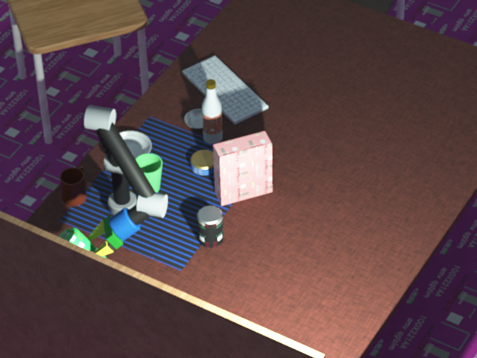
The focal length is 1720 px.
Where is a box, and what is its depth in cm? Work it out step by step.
Pixel: (243, 168)
Edges: (214, 175), (271, 160)
Size in pixels = √((271 - 214)² + (175 - 160)²) = 59 px
Actual size ≈ 17.5 cm
Depth = focal length · actual size / size in pixels = 1720 · 17.5 / 59 = 510.2 cm
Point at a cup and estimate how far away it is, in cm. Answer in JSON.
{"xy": [151, 168], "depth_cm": 521.6}
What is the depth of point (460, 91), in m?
5.509
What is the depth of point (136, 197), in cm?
515.4
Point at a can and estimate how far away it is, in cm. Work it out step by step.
Pixel: (210, 227)
Edges: (209, 206), (211, 247)
Size in pixels = √((211 - 209)² + (247 - 206)²) = 41 px
Actual size ≈ 12.5 cm
Depth = focal length · actual size / size in pixels = 1720 · 12.5 / 41 = 524.4 cm
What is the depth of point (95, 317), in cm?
485.7
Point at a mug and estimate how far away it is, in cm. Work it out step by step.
Pixel: (73, 186)
Edges: (70, 168), (75, 205)
Size in pixels = √((75 - 70)² + (205 - 168)²) = 37 px
Actual size ≈ 11.2 cm
Depth = focal length · actual size / size in pixels = 1720 · 11.2 / 37 = 520.6 cm
